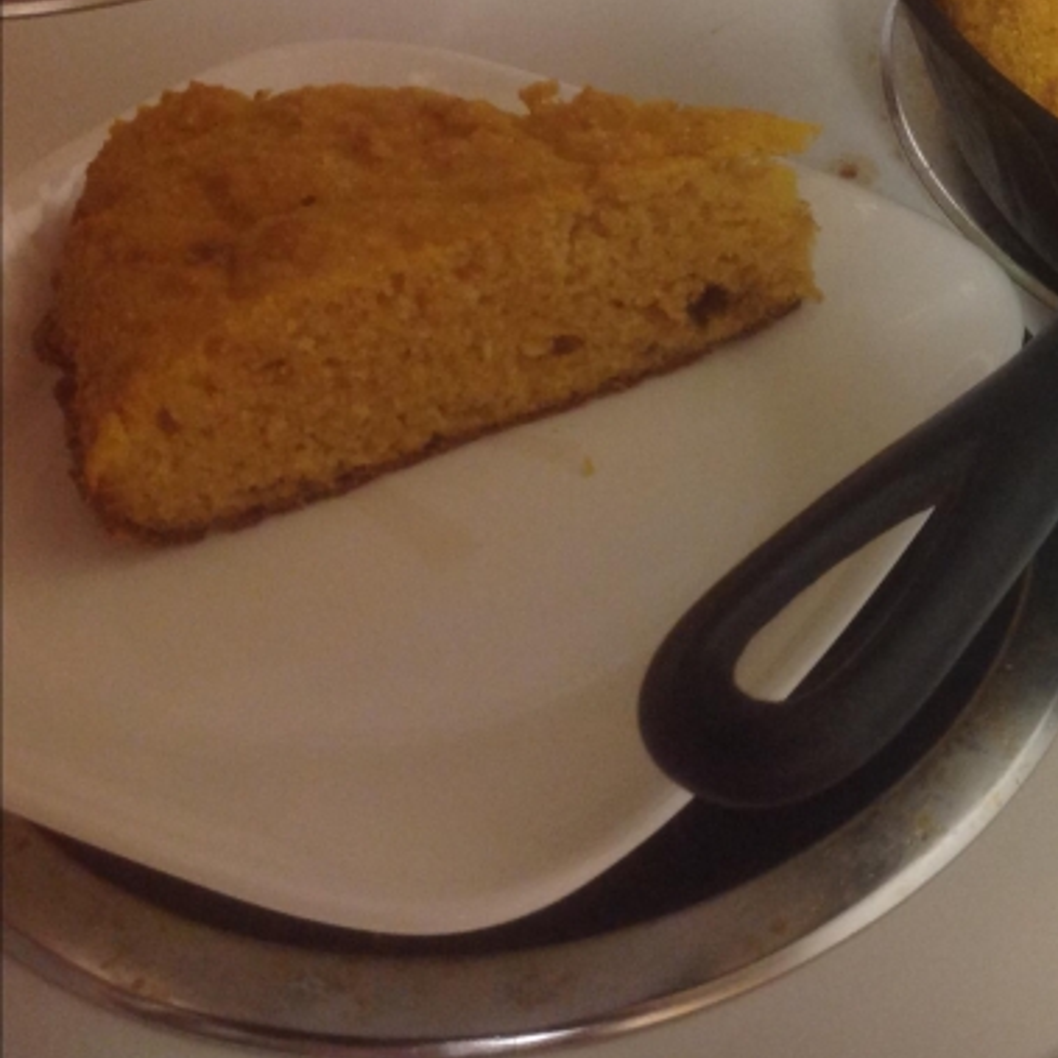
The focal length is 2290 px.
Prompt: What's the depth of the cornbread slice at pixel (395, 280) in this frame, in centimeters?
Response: 41.5cm

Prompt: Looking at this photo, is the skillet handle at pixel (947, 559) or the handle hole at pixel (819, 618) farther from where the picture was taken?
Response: The handle hole

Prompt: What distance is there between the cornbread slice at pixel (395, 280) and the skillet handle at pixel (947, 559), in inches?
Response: 4.8in

